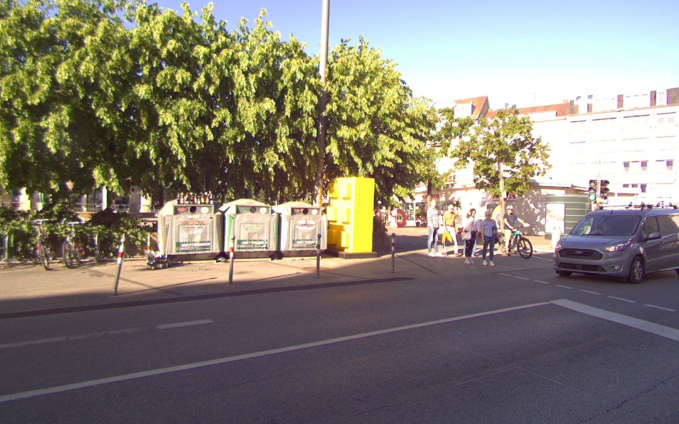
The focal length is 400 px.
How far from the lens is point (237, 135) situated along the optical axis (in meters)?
11.1

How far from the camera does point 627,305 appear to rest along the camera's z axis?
688 centimetres

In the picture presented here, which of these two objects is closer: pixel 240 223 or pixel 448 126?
pixel 240 223

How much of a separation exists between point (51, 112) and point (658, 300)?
13.2 meters

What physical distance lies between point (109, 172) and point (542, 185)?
29.7m

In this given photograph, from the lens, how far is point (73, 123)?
9.68 m

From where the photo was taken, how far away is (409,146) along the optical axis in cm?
1355

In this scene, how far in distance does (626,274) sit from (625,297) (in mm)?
2362

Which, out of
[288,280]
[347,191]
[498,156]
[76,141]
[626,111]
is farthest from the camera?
[626,111]

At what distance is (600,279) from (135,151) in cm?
1221

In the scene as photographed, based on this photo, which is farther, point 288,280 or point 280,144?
point 280,144

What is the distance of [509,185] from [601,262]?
15.4 metres

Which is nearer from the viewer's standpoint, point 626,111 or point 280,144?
point 280,144

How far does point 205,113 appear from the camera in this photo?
1110 centimetres

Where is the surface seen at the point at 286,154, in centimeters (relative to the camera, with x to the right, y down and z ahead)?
(-159, -165, 1177)

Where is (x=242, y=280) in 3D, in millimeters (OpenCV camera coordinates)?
(-2152, 1445, 8766)

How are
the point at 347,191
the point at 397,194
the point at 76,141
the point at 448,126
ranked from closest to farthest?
the point at 76,141, the point at 347,191, the point at 397,194, the point at 448,126

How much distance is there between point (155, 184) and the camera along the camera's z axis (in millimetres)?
11195

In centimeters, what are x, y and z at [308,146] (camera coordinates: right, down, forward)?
(-100, -200, 1264)

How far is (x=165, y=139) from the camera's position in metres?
10.4

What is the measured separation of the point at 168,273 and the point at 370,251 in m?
6.13

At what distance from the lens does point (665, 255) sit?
10.8m

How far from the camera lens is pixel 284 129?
1152 centimetres
